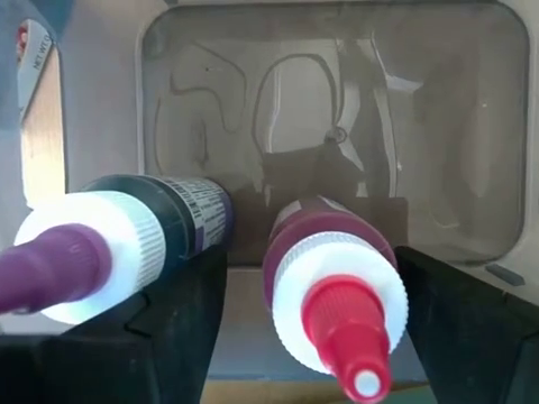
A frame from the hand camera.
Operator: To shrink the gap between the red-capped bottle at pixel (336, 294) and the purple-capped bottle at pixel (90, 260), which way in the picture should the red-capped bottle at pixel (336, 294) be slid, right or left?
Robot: left
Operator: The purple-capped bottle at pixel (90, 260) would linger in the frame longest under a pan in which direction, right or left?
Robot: left
